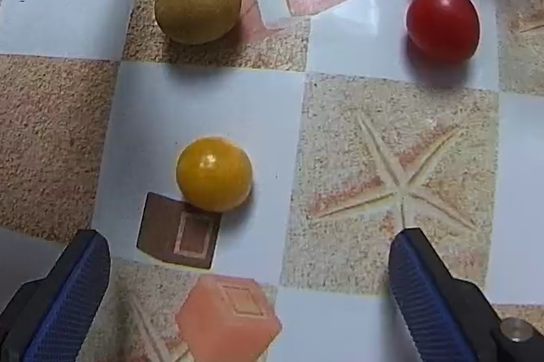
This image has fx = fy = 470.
Sorting the red tomato at pixel (442, 17) and the yellow fruit at pixel (211, 168) by pixel x in ascending order, which comes first, the yellow fruit at pixel (211, 168) or the red tomato at pixel (442, 17)?
=> the yellow fruit
If the picture were mirrored vertically, on which side of the yellow fruit at pixel (211, 168) would the red tomato at pixel (442, 17) show up, right or left?
=> right
If the image were displayed upside down on a monitor, which of the red tomato at pixel (442, 17) or the yellow fruit at pixel (211, 168) would a viewer see further up the screen?
=> the yellow fruit
